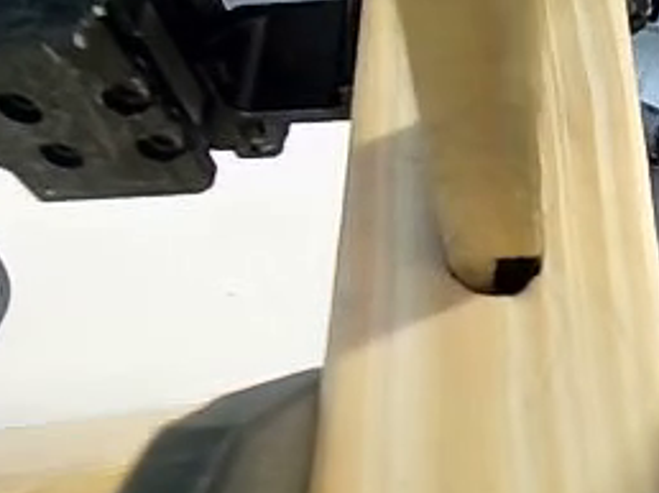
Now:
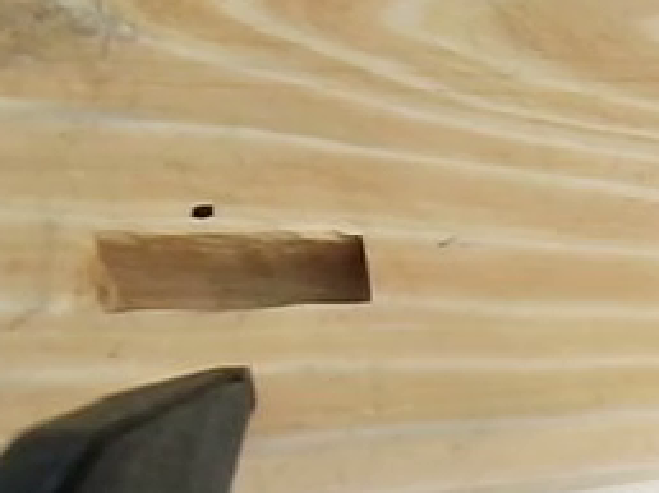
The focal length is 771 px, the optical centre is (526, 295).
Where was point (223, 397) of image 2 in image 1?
on the gripper
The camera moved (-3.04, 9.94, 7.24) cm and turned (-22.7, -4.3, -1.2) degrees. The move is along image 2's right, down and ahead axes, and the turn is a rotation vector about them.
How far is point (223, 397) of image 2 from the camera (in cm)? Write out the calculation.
Match in image 1: it moves with the camera, so can't triangulate
Depth ≈ 8.9 cm
